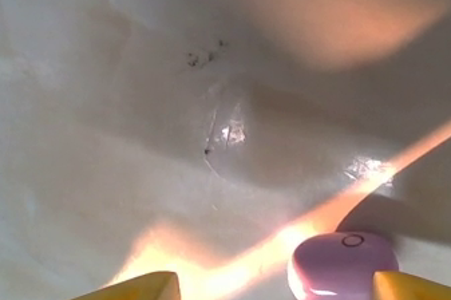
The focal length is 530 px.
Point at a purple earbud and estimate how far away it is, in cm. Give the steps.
Location: (343, 272)
Endpoints: (290, 292), (398, 265)
Size in pixels = sqrt((398 - 290)^2 + (292 - 265)^2) = 111 px
Real size: about 2.1 cm
Depth = focal length * real size / size in pixels = 530 * 2.1 / 111 = 10.0 cm
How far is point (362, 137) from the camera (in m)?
0.099
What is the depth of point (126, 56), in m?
0.108
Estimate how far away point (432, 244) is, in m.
0.103
